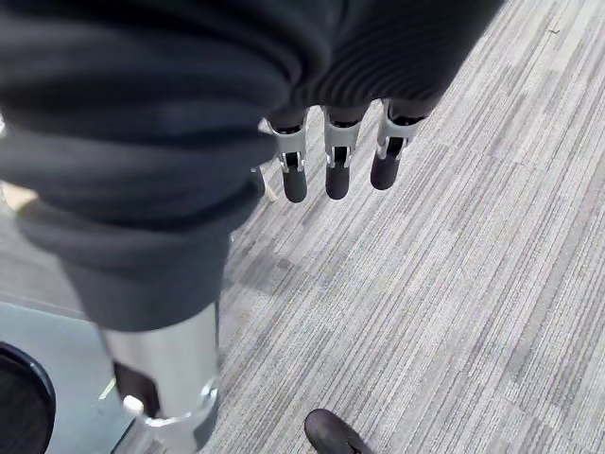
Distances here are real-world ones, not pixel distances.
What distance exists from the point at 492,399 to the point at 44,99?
2.272ft

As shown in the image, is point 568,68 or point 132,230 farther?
point 568,68

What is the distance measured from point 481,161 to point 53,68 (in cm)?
87.4

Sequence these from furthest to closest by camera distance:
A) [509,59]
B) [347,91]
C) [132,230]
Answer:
[509,59], [347,91], [132,230]

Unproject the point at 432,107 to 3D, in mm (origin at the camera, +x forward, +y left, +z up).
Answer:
(106, -51, 48)

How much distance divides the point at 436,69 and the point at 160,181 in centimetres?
7.6

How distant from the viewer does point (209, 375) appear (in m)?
0.08

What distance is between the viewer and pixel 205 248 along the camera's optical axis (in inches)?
2.44

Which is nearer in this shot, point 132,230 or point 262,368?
point 132,230

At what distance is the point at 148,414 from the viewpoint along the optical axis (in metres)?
0.07

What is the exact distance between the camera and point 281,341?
2.212 ft

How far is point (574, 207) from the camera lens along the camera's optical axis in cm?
62.3

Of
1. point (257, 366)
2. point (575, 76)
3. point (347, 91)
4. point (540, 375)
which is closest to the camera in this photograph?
point (347, 91)

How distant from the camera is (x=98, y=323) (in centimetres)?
6.6

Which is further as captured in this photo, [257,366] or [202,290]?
[257,366]

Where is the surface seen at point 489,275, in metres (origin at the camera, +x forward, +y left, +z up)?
(0.615, -0.411, -0.070)

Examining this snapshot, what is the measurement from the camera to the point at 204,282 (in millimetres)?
66

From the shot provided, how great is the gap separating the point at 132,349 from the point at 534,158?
90.0cm

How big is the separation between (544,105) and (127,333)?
1032mm

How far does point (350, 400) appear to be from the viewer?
58.1cm

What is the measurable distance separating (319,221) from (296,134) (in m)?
0.65

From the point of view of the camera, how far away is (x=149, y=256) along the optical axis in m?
0.06

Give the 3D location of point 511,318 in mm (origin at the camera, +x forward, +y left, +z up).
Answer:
(571, -425, -146)
